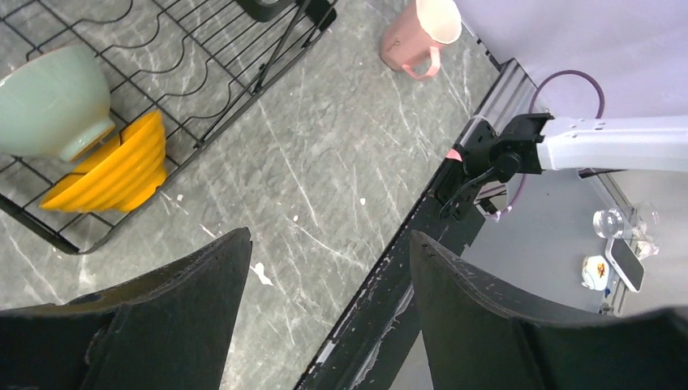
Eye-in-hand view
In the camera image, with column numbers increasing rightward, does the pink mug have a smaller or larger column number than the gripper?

Larger.

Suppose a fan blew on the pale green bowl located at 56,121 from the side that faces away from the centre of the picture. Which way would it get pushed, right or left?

Right.

